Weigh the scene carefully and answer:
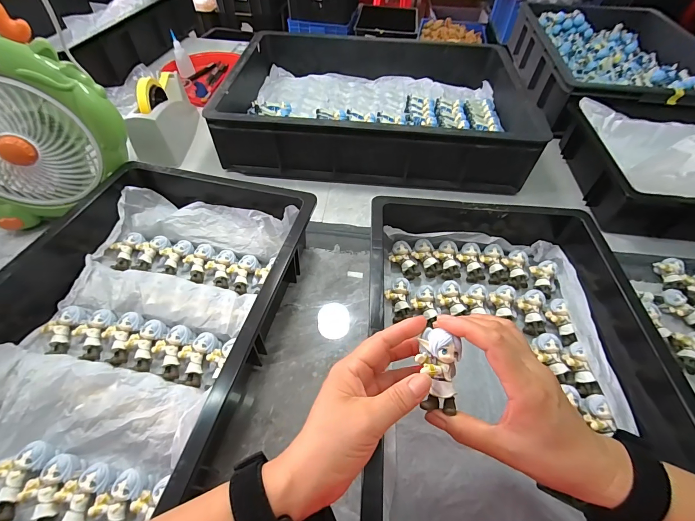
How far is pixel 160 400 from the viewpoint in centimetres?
33.4

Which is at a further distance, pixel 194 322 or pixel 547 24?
pixel 547 24

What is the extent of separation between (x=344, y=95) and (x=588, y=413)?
72.8 cm

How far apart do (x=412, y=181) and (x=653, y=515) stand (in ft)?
1.67

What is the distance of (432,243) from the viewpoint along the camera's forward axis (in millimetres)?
499

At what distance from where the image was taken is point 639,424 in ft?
1.09

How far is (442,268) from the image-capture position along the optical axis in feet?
1.58

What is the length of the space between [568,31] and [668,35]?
0.22 metres

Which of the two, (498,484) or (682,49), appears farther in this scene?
(682,49)

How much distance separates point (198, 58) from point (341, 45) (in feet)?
1.30

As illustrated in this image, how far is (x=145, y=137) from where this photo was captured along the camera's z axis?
58.7cm

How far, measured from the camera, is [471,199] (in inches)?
24.63

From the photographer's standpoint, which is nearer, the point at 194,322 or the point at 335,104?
the point at 194,322

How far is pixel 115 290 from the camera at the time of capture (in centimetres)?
41.6

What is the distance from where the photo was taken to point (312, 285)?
0.47 meters

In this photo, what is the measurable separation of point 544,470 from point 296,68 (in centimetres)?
87.3

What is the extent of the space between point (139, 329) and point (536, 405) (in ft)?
1.38

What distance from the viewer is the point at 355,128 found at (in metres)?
0.53

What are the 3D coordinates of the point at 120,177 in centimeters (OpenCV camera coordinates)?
(-32.8, -12.0, 46.7)

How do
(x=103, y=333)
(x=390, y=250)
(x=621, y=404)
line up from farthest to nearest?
1. (x=390, y=250)
2. (x=103, y=333)
3. (x=621, y=404)

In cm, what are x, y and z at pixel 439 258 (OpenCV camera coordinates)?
(13.9, -0.3, 48.4)

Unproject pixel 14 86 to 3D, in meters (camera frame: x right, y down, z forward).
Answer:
(-0.397, -0.208, 0.384)

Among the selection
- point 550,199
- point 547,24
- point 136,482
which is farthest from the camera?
point 547,24
